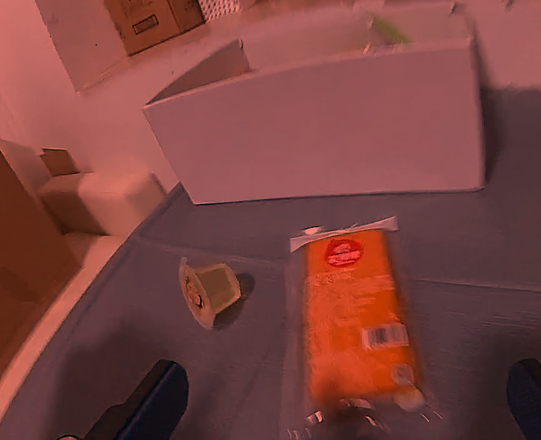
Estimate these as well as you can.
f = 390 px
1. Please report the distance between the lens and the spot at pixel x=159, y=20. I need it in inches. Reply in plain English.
From the viewpoint of this photo, the spot at pixel x=159, y=20 is 31.7 inches away.
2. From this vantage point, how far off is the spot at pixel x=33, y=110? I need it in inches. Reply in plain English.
Looking through the camera, the spot at pixel x=33, y=110 is about 41.0 inches away.
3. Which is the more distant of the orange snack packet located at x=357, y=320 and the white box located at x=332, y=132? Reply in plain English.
Of the two, the orange snack packet located at x=357, y=320 and the white box located at x=332, y=132, the farther is the white box.
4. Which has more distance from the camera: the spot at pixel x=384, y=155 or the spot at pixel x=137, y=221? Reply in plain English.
Between the spot at pixel x=384, y=155 and the spot at pixel x=137, y=221, the one that lies farther from the camera is the spot at pixel x=137, y=221.
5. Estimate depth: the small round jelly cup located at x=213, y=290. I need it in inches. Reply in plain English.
From the viewpoint of this photo, the small round jelly cup located at x=213, y=290 is 10.0 inches away.
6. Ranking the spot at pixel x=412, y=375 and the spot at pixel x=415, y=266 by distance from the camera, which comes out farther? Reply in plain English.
Between the spot at pixel x=412, y=375 and the spot at pixel x=415, y=266, the one lying at greater depth is the spot at pixel x=415, y=266.
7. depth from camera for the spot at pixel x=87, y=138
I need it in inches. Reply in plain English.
The distance from the camera to the spot at pixel x=87, y=138 is 38.0 inches.
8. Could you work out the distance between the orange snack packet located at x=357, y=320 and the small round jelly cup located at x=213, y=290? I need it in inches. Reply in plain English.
The straight-line distance between the orange snack packet located at x=357, y=320 and the small round jelly cup located at x=213, y=290 is 4.0 inches.
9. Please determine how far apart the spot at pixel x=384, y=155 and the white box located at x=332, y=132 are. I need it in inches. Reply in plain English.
Measured in 3D, the distance from the spot at pixel x=384, y=155 to the white box located at x=332, y=132 is 1.7 inches.
